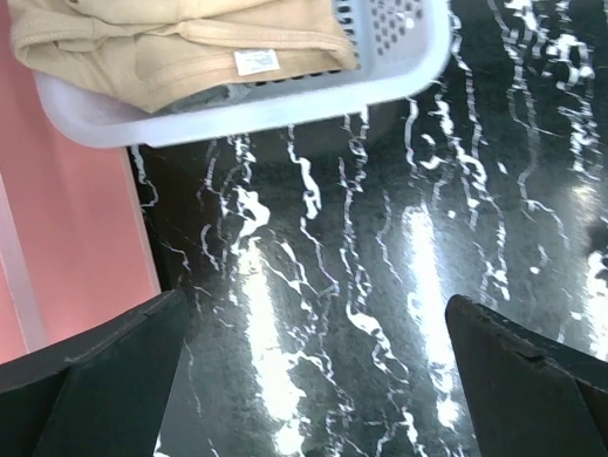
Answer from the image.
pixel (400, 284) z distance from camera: 401 millimeters
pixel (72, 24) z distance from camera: 301 millimeters
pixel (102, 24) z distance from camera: 319 millimeters
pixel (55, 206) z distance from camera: 377 millimeters
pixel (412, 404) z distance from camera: 407 millimeters
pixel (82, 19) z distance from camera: 309 millimeters
